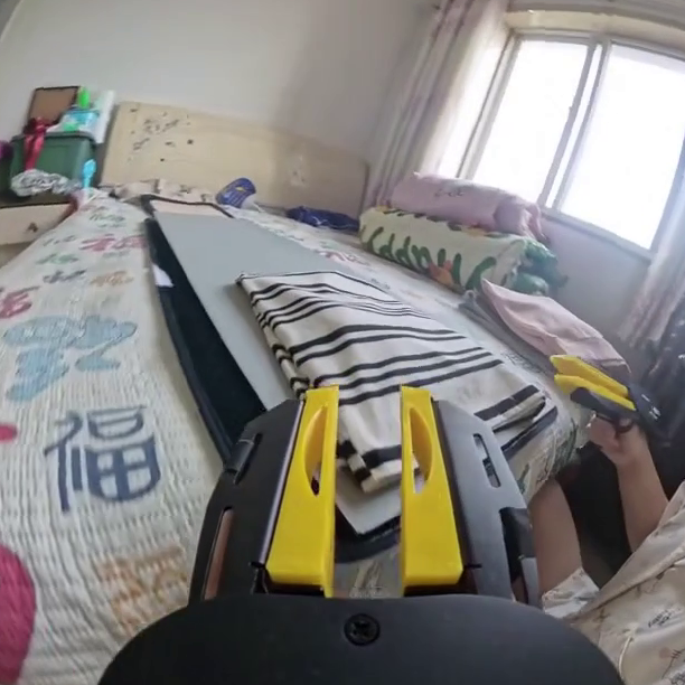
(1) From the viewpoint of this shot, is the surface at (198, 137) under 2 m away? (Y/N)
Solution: N
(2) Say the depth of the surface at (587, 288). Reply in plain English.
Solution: Close to 1.66 m.
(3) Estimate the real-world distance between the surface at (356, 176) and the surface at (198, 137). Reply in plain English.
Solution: Just about 1.76 m.
